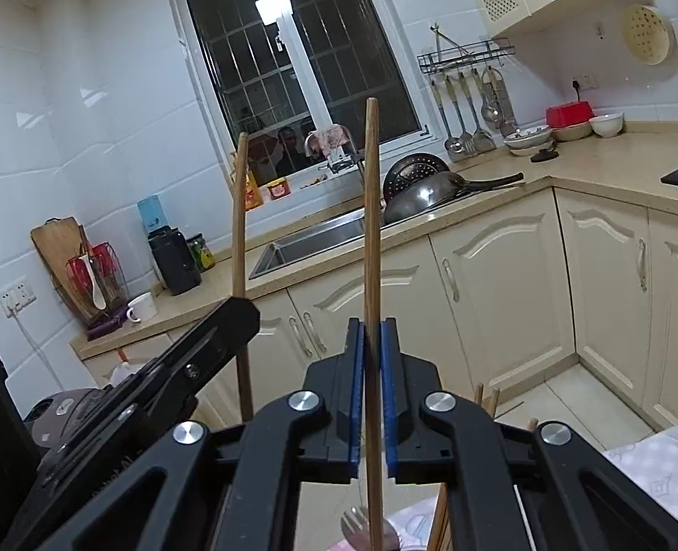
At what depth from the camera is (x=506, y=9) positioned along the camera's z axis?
1087 millimetres

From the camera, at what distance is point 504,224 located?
1020 millimetres

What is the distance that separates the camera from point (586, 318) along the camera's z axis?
3.481 feet

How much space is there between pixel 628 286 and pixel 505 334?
46.4cm

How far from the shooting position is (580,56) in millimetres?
1145

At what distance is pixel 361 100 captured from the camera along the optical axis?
1514 mm

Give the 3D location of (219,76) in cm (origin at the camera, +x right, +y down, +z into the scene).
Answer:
(-56.4, -87.6, 145.0)

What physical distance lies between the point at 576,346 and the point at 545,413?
0.287 meters

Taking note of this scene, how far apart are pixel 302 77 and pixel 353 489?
1.664 meters

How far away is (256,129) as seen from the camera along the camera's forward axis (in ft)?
5.054

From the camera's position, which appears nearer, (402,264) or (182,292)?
(402,264)

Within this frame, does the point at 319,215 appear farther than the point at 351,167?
Yes

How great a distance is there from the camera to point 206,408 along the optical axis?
3.882ft

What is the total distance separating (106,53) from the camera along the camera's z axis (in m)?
1.249

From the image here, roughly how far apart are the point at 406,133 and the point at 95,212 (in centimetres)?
141.5

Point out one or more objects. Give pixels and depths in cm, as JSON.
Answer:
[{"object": "metal spoon", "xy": [359, 525], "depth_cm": 21.6}]

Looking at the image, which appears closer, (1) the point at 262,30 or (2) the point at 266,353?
(2) the point at 266,353

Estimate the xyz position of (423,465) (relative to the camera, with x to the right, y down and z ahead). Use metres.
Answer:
(0.016, 0.039, 0.068)
